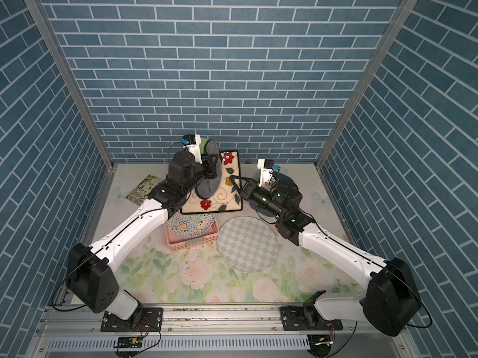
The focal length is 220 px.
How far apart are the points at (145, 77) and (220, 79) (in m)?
0.305
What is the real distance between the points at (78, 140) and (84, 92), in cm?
20.8
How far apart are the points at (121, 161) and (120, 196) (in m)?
0.269
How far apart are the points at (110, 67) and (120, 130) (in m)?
0.306
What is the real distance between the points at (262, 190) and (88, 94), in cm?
84.6
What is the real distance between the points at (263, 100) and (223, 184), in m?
0.486
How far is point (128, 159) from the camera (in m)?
1.252
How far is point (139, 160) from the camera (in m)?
1.245
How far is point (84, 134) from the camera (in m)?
1.020
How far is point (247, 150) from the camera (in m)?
1.202
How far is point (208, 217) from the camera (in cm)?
92.8
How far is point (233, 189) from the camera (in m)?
0.732
